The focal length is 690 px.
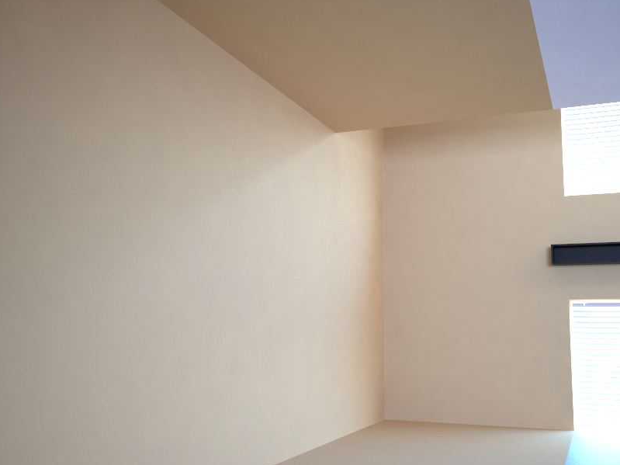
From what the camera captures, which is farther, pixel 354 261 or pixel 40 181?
pixel 354 261

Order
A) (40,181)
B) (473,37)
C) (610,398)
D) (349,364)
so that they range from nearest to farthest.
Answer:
(40,181)
(473,37)
(349,364)
(610,398)

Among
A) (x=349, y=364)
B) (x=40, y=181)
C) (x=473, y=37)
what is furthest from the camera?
(x=349, y=364)

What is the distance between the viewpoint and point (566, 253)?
753 centimetres

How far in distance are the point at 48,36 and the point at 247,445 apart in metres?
3.10

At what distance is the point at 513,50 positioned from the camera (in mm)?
4888

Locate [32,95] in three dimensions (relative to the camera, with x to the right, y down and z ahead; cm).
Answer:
(-129, -64, 322)

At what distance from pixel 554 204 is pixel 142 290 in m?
5.30

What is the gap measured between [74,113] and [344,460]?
3.52m

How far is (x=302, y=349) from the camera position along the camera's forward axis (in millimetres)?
5961

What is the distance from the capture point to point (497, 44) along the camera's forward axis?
480 cm

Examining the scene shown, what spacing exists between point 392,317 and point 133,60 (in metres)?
5.12

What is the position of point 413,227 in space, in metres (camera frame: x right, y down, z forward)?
(1.25, -0.06, 8.26)

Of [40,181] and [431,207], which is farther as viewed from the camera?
[431,207]

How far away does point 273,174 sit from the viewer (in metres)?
5.59

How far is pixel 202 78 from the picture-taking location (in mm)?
4643

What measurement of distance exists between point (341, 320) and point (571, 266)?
2667 mm

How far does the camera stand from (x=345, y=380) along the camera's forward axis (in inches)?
273

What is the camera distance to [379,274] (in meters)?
8.18

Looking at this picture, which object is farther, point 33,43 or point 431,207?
point 431,207

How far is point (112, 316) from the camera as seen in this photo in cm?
367

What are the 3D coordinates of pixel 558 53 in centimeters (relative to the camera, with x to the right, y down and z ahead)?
(179, -128, 495)

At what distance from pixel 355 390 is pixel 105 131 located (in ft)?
14.5
